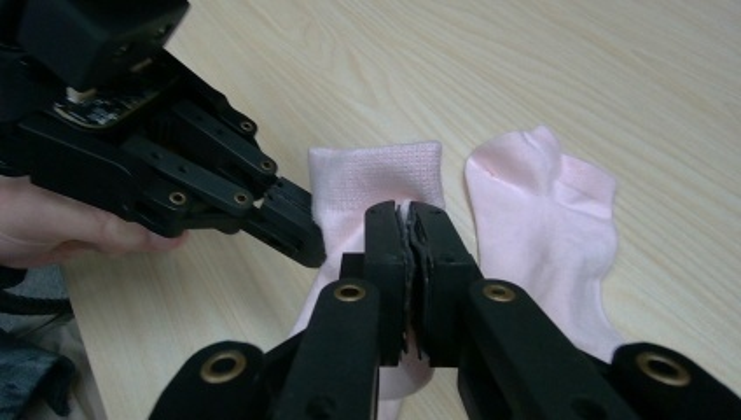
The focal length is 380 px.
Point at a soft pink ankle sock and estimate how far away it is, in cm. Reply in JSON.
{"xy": [540, 195], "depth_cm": 23.2}
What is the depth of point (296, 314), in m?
0.217
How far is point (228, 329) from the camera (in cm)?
21.5
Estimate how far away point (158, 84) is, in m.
0.153
